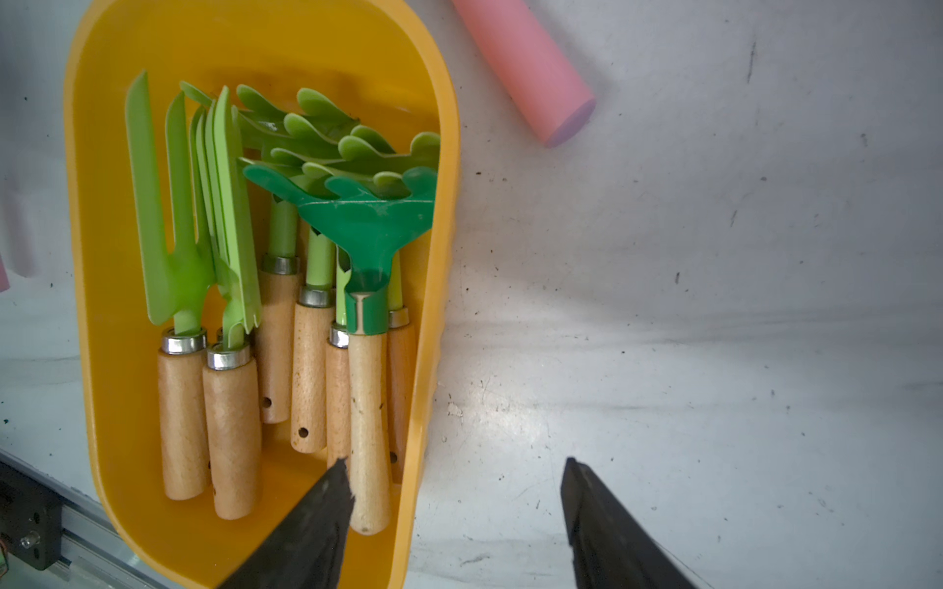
The along-axis distance from the fingertips to the pink handle @ (551, 94) works out to 8.9 cm.
To center the pink handle @ (551, 94) on the tool axis, the gripper moves 3.5 cm right and 9.6 cm up.
